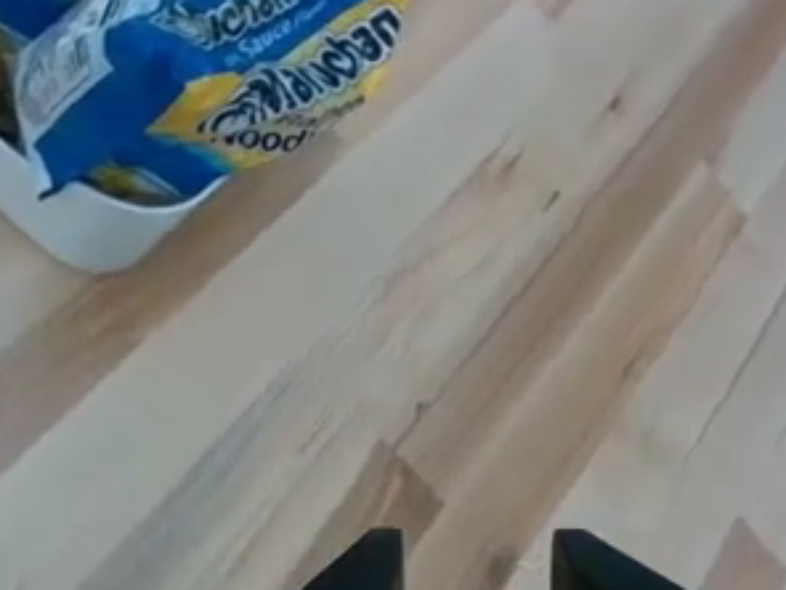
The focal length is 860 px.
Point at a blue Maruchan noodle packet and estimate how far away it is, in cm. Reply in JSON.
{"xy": [216, 54], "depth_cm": 21.5}
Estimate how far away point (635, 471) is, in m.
0.415
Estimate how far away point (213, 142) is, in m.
0.235
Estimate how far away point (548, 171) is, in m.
0.423
